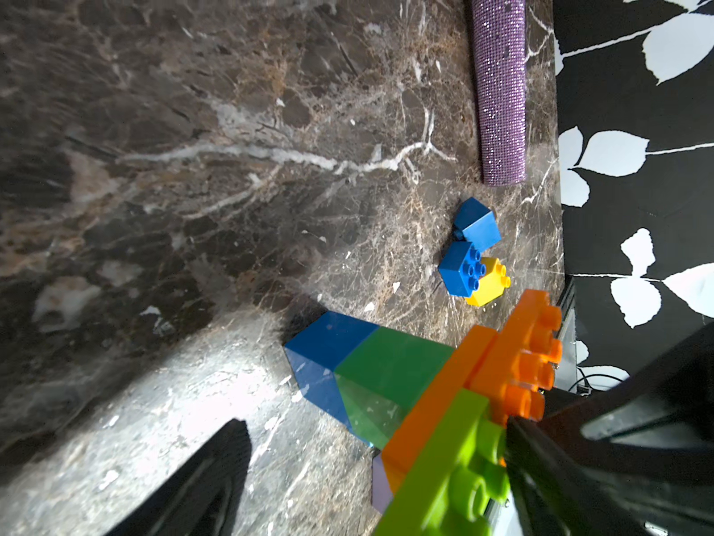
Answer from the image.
point (645, 317) depth (from camera) ... 57 centimeters.
camera proximity point (614, 462) vs point (478, 334) ... Point (614, 462).
distance camera to point (327, 395) ... 14 centimeters.
point (370, 344) depth (from camera) ... 13 centimeters.
